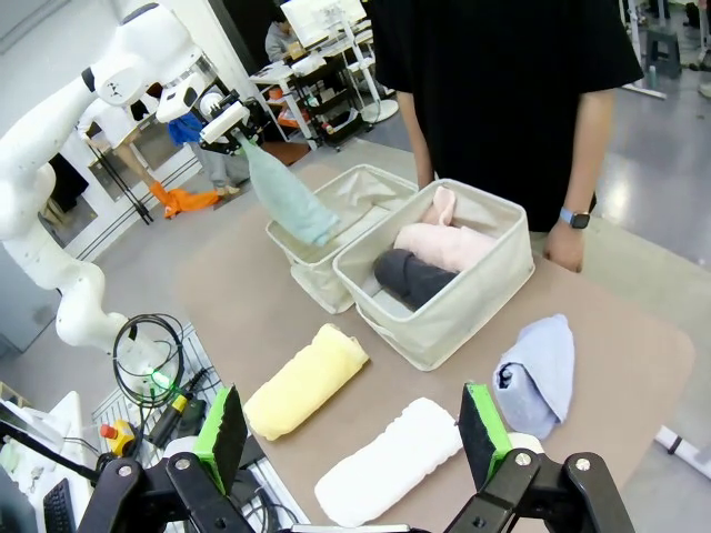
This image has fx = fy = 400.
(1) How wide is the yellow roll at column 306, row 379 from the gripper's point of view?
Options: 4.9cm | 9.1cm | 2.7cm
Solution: 9.1cm
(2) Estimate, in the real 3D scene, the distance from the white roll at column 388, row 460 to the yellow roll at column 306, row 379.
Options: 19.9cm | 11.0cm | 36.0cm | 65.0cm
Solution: 19.9cm
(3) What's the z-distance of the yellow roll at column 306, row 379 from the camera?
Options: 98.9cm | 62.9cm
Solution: 62.9cm
